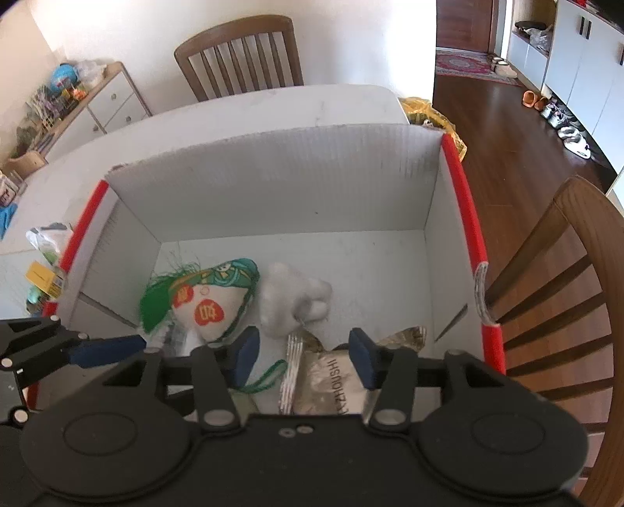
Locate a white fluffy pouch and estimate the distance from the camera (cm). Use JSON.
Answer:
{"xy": [289, 300], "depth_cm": 20.8}

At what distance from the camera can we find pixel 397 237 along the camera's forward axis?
9.60 inches

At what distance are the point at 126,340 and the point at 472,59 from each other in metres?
2.987

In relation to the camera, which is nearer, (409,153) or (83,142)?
(409,153)

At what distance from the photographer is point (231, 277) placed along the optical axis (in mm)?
214

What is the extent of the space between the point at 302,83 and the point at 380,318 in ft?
3.395

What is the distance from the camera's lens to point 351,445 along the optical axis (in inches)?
1.92

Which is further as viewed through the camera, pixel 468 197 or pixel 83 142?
pixel 83 142

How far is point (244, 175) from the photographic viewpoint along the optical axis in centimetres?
20.8

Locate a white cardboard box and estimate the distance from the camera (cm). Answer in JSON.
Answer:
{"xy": [273, 144], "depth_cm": 18.2}

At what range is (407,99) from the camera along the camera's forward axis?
1047 millimetres

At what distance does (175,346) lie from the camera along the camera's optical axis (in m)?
0.214

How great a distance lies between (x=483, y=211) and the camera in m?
1.108

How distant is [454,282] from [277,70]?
1.089 metres

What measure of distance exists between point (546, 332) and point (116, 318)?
567 mm

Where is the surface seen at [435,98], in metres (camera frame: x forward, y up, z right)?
(1.556, 1.114, 0.862)

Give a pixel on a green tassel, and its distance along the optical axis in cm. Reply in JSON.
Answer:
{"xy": [156, 303], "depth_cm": 25.3}

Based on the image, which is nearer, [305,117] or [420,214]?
[420,214]

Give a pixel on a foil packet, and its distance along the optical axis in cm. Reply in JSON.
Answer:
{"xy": [328, 378], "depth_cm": 16.0}

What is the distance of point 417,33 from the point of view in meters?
0.769

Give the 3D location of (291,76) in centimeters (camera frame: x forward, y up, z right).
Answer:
(92.0, 71.1, -5.5)
